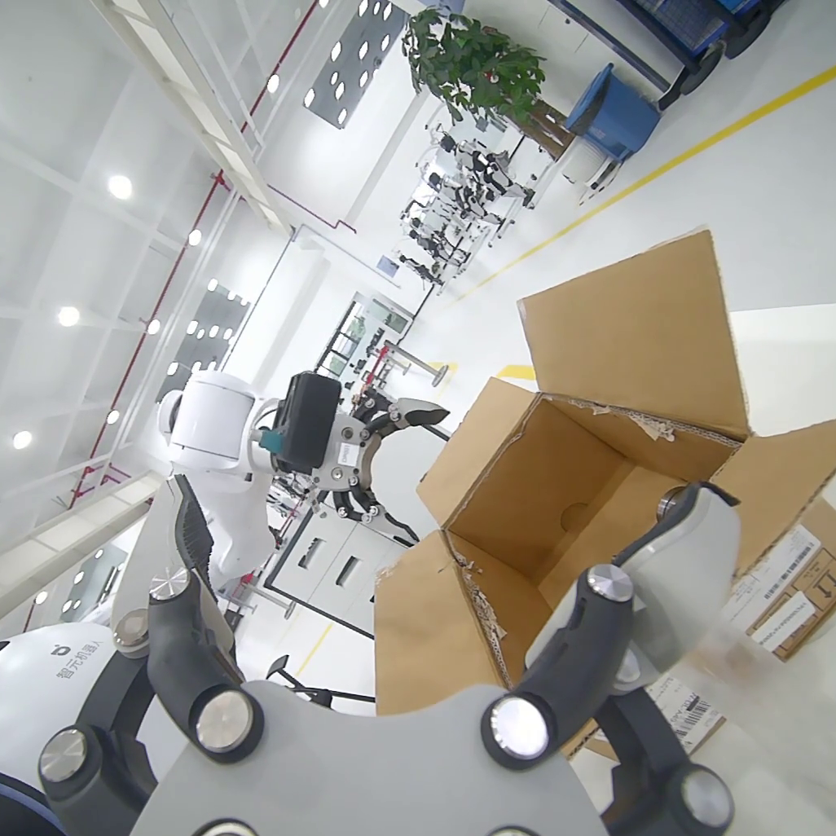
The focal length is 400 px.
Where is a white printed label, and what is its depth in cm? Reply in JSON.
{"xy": [787, 619], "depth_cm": 28.0}
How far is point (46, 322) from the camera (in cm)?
304.0
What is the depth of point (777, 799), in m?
0.238
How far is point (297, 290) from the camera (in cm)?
488.7
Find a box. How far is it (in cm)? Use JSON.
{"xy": [544, 485], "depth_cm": 53.6}
